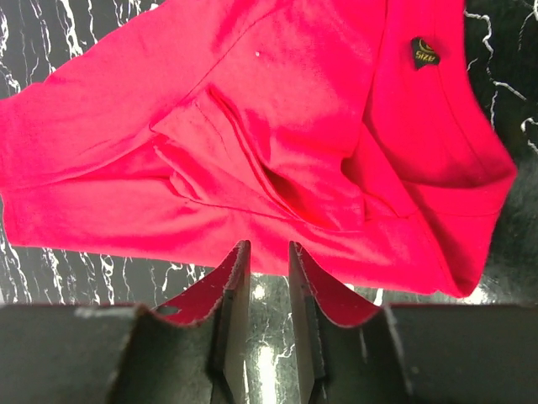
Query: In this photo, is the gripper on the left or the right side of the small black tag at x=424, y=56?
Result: left
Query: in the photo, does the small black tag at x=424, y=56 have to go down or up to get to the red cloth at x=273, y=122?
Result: down
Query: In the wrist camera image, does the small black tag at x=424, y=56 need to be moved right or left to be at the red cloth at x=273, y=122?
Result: left
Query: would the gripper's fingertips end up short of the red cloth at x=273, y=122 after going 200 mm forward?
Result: no
